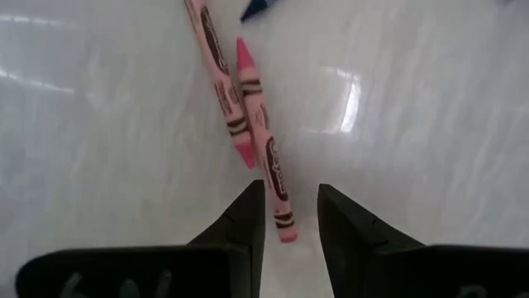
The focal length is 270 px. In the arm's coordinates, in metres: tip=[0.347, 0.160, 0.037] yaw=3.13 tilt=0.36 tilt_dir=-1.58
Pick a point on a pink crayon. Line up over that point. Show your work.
Pink crayon: at (264, 157)
Where the gripper would land: (290, 192)
Offset right in the image: about -0.011 m
Offset up in the image: about 0.016 m
Image right, in the arm's axes = (cos(yaw), sin(yaw)) = (cos(3.13), sin(3.13)) = (-1.000, 0.012)
Image up, in the arm's axes = (-sin(yaw), cos(yaw)) = (-0.012, -1.000)
Move = offset right * image right + offset up * image up = -0.011 * (-1.000, 0.012) + 0.016 * (-0.012, -1.000) = (0.011, -0.016) m
Goal = tip + move = (0.347, 0.160) + (0.011, -0.016) = (0.358, 0.144) m
Distance to move = sqrt(0.011^2 + (-0.016)^2) = 0.019 m
Lined up to begin with (within 0.02 m)? 0.019 < 0.02, so yes
